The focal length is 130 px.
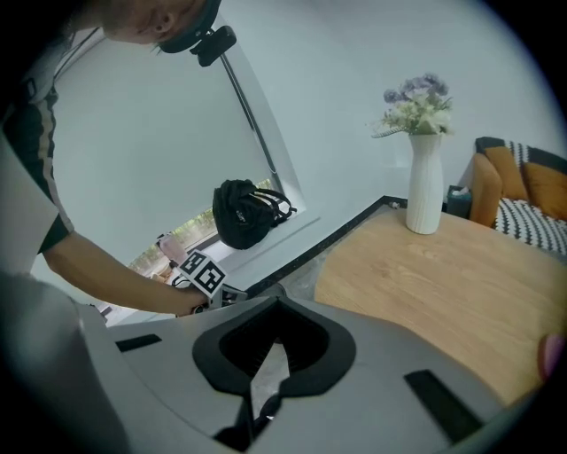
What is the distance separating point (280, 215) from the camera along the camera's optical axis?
725 millimetres

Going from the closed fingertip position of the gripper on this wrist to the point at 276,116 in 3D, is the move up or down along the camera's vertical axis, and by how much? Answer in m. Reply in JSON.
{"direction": "up", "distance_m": 0.634}

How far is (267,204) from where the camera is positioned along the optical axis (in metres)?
0.691

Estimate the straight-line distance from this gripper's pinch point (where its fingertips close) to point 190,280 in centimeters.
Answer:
19.0

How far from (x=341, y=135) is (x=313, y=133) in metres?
0.250

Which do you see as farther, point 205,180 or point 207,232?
point 207,232

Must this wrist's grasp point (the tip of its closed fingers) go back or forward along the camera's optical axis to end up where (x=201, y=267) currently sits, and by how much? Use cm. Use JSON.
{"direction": "forward", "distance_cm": 12.4}

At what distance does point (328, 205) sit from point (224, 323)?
0.916 metres

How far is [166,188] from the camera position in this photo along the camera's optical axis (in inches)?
25.98

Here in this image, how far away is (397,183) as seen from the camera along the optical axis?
39.30 inches

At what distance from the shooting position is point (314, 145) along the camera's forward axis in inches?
27.51

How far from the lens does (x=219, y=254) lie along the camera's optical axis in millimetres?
731

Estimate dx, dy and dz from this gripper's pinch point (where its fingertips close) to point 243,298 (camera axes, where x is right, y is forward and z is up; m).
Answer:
(-0.086, 0.204, -0.118)

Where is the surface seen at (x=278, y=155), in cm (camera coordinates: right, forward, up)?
(-0.8, 74.7, 45.0)

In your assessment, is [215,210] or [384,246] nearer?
[384,246]

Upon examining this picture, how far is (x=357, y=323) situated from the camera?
0.064 meters

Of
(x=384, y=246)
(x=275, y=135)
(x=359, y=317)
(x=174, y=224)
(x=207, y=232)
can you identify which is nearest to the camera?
(x=359, y=317)

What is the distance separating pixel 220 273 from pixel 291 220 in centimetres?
58.1

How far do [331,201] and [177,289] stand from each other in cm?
92.5

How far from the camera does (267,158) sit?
850mm

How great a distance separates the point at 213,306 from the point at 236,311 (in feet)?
0.699

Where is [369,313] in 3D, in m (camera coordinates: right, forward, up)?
(0.153, 0.181, -0.141)

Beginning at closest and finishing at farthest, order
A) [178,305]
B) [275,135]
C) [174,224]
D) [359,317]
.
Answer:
[359,317]
[178,305]
[275,135]
[174,224]

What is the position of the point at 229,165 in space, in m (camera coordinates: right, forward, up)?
(-0.320, 0.779, 0.415)

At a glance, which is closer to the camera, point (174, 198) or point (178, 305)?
point (178, 305)

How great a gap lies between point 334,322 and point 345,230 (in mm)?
1094

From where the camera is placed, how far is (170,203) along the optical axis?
694mm
